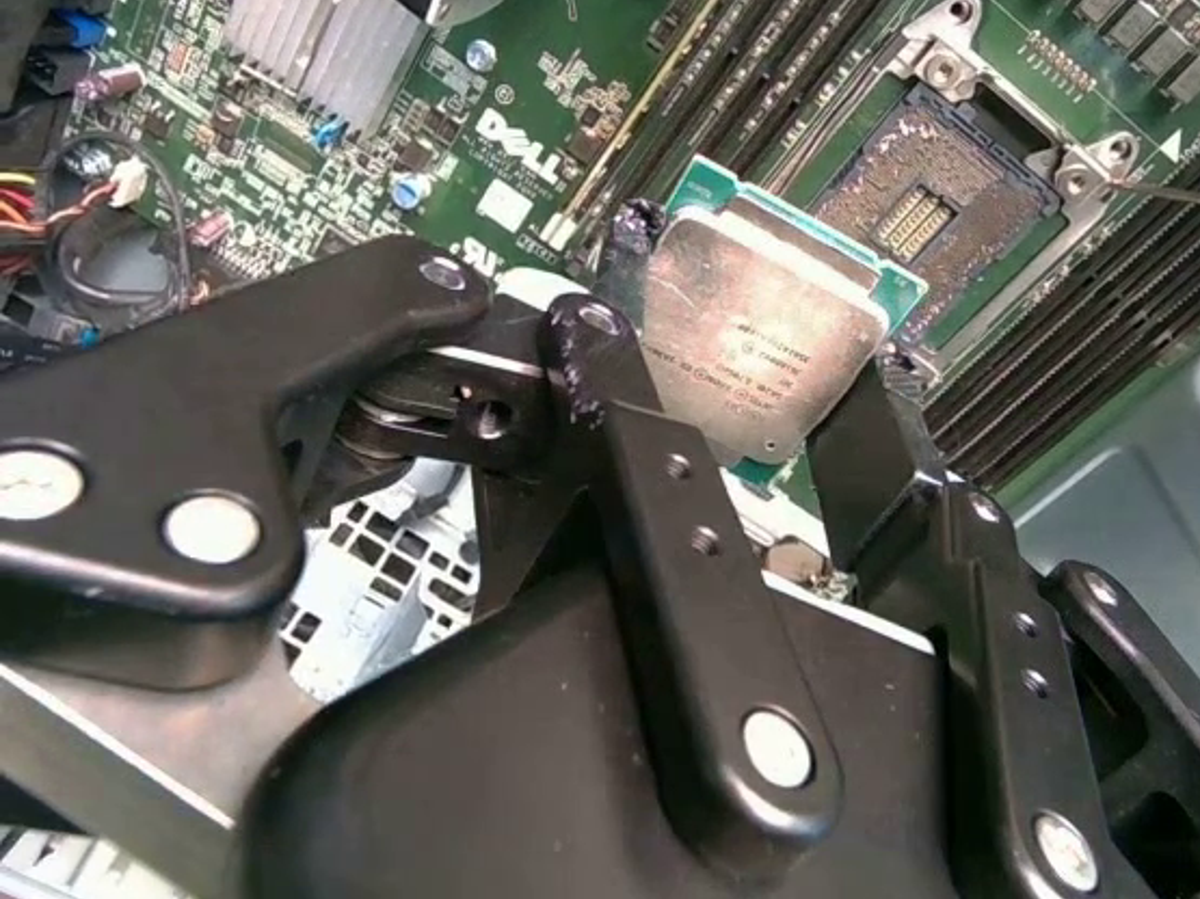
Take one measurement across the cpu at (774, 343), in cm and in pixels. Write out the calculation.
Real size ≈ 4.0 cm
Opposite edges: (647, 267), (849, 388)
Size in the image = √((849 − 647)² + (388 − 267)²) = 235 px
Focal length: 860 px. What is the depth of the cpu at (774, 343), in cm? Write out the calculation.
Distance = focal length × real size / size in the image = 860 × 4.0 / 235 = 14.6 cm
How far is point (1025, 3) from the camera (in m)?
0.21
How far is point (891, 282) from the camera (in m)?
0.15
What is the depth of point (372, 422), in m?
0.10
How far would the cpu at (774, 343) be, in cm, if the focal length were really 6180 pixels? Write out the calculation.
Distance = focal length × real size / size in the image = 6180 × 4.0 / 235 = 105.2 cm
